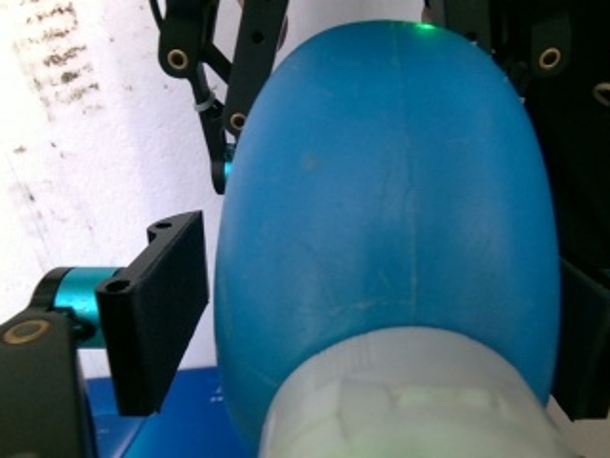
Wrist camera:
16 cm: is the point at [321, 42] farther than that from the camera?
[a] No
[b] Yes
[a] No
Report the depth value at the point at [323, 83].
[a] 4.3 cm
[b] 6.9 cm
[b] 6.9 cm
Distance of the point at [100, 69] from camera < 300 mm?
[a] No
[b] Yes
[b] Yes
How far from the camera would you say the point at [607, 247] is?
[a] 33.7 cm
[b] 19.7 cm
[a] 33.7 cm
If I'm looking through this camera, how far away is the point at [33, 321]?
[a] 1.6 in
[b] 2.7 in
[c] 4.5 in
[b] 2.7 in
